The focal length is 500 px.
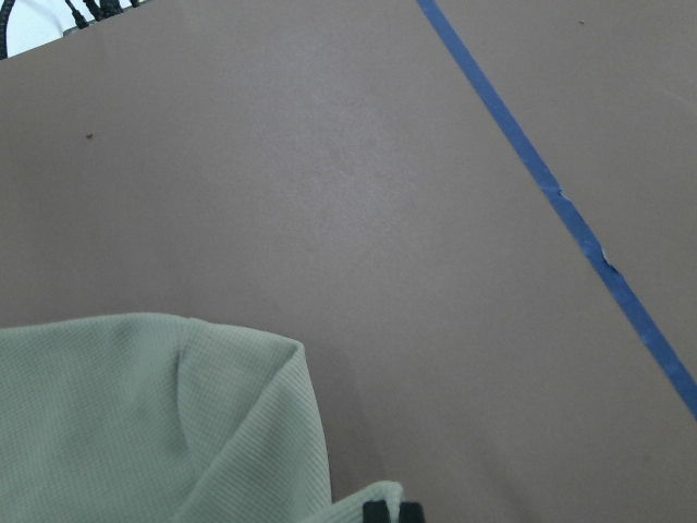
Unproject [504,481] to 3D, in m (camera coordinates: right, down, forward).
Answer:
(0.066, 0.094, 0.215)

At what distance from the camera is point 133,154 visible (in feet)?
0.909

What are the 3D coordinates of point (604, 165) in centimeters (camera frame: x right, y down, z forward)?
(13.4, -5.0, 26.4)

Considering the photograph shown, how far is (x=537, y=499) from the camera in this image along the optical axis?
0.212m

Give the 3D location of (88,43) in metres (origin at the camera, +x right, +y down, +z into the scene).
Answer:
(-0.159, -0.132, 0.305)

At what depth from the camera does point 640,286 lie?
9.51 inches

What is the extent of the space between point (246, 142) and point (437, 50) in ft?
0.404

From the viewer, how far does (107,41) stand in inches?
11.99

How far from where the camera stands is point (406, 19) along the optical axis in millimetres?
302

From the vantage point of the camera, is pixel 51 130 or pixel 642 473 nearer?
pixel 642 473

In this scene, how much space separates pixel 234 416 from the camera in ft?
0.685

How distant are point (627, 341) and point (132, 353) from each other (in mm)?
230

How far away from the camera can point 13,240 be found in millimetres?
262

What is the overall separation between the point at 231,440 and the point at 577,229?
0.626ft

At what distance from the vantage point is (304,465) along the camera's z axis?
191 millimetres

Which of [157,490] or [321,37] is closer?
[157,490]

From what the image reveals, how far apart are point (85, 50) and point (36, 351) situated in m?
0.181

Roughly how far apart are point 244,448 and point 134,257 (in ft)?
0.381

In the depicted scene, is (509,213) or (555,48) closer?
(509,213)

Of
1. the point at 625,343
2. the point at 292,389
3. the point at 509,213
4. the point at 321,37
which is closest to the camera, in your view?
the point at 292,389

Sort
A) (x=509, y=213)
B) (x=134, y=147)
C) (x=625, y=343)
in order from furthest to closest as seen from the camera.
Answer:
(x=134, y=147)
(x=509, y=213)
(x=625, y=343)

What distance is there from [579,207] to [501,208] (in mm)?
40

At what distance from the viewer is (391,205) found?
261 mm
